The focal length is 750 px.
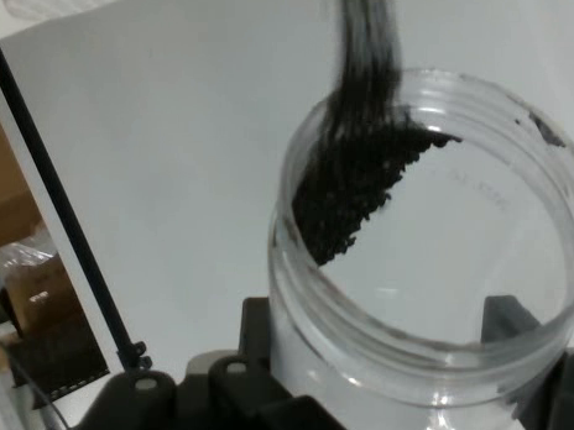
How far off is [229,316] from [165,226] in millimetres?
160

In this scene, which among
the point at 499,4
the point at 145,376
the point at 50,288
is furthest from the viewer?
the point at 50,288

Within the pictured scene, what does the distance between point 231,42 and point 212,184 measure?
198 millimetres

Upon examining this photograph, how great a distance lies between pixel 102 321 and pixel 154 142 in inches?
10.27

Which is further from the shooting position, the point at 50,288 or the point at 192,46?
the point at 50,288

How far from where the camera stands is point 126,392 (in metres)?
0.132

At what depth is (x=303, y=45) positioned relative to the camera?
1.030 meters

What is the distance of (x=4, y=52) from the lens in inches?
41.40

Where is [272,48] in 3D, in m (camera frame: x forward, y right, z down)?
(1.035, -0.020, -0.228)

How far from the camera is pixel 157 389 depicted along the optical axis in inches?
5.27

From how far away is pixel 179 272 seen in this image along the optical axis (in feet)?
3.519

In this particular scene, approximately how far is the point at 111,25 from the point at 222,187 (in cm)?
27.0

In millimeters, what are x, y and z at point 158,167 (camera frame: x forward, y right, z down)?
(1060, -182, -68)

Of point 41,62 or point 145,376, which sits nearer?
point 145,376

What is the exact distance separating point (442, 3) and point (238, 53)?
0.909 ft

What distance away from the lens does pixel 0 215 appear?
3.943 ft

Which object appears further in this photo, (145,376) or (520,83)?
(520,83)

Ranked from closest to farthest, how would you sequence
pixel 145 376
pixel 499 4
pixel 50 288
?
pixel 145 376, pixel 499 4, pixel 50 288

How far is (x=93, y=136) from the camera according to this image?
1062 millimetres

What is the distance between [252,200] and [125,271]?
0.214 meters

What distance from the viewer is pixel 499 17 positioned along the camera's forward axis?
0.978 metres

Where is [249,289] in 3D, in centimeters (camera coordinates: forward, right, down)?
(106.5, -5.4, 10.7)

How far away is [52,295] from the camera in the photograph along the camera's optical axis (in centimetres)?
172.7
